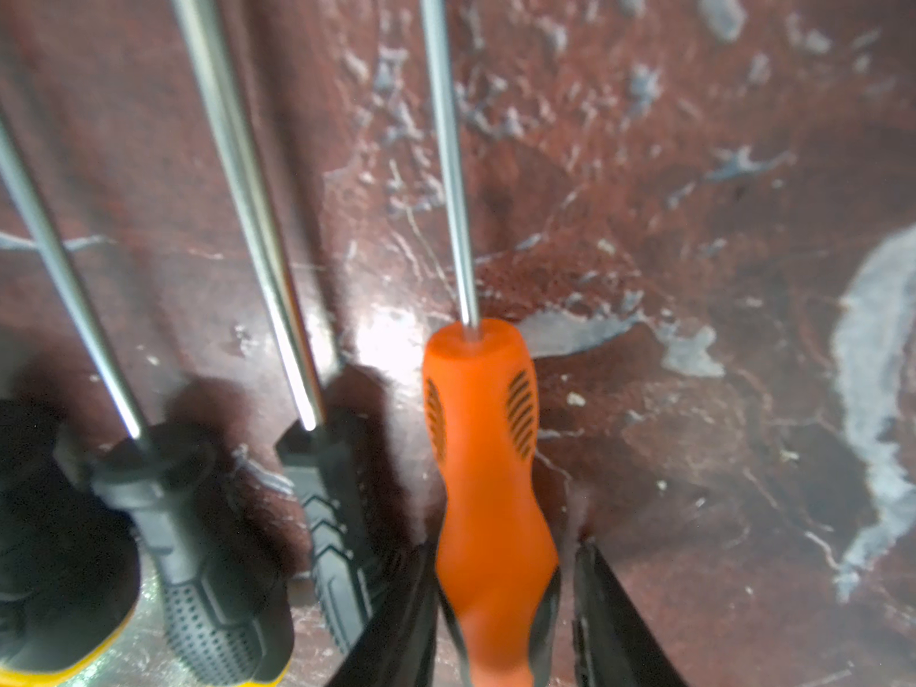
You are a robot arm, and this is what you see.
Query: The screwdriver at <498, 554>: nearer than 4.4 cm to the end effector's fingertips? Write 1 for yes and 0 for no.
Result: 1
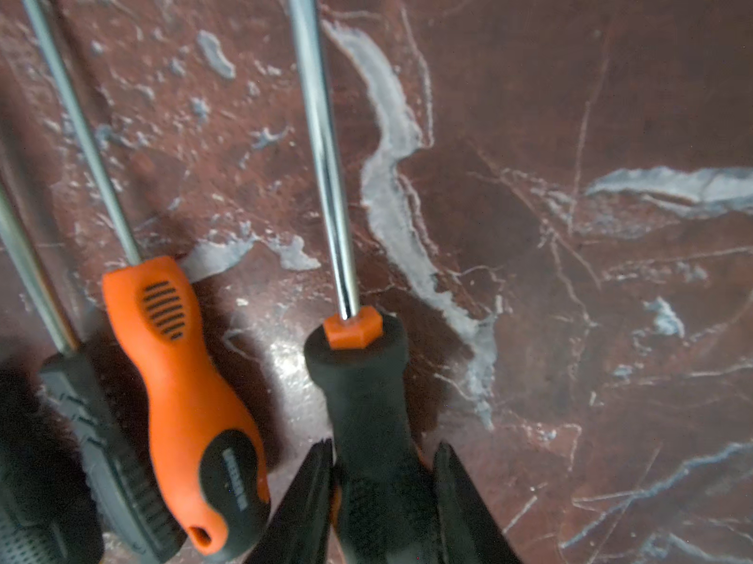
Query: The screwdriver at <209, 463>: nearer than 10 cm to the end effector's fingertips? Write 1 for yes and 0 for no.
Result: 1
